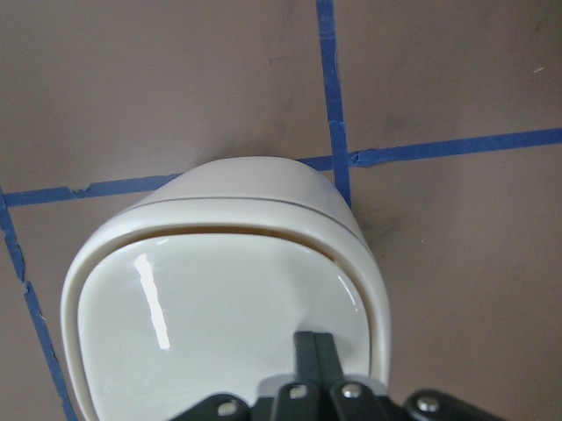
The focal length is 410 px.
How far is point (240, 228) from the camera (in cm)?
14.1
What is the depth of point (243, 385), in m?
0.158
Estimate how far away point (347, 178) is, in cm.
27.1
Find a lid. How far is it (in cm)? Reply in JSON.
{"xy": [190, 317], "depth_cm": 15.0}
